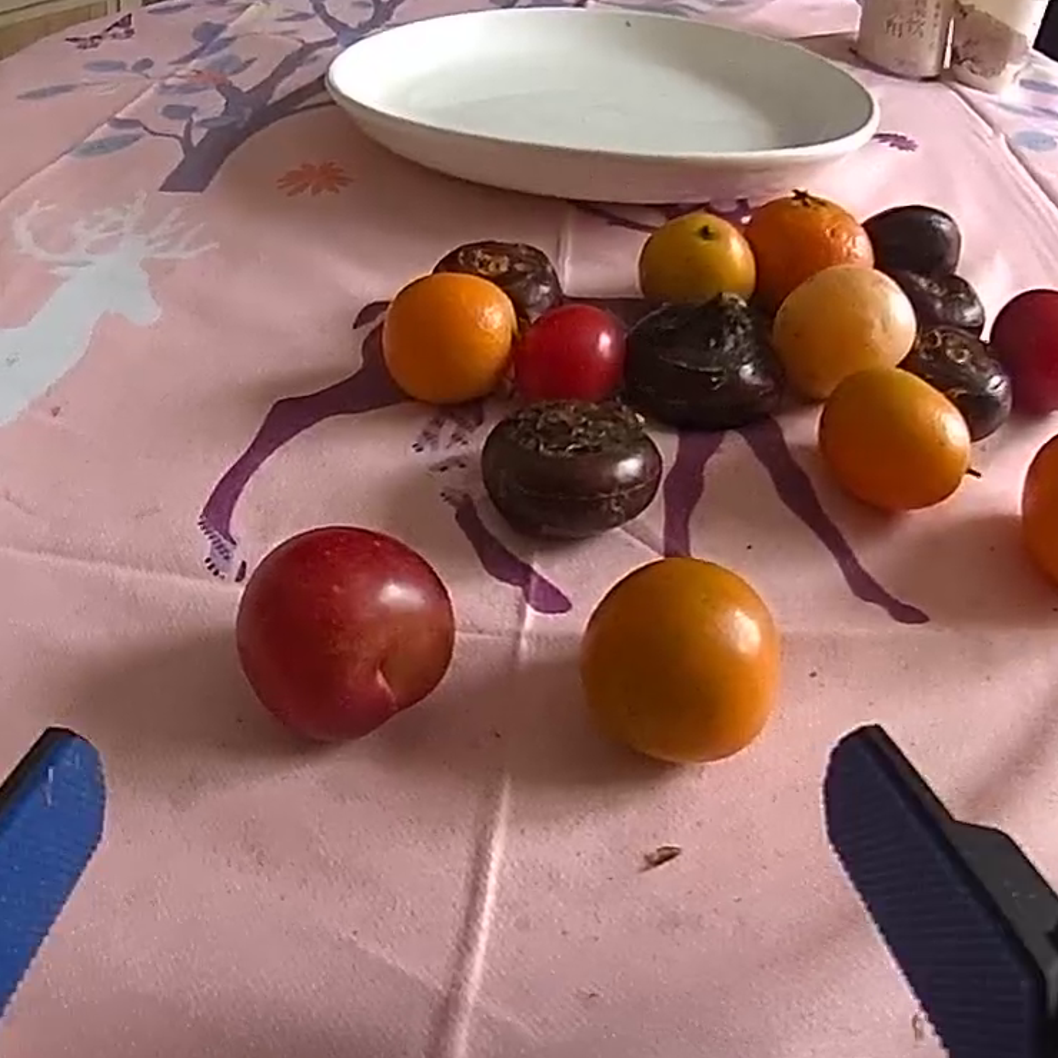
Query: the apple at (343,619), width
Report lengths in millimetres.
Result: Approximately 40 millimetres.
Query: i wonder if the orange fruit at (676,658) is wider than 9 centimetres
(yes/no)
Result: No.
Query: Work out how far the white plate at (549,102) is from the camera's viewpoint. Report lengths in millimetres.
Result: Approximately 410 millimetres.
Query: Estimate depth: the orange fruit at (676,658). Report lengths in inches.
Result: Approximately 5.8 inches.
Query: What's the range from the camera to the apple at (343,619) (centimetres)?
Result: Approximately 15.1 centimetres.
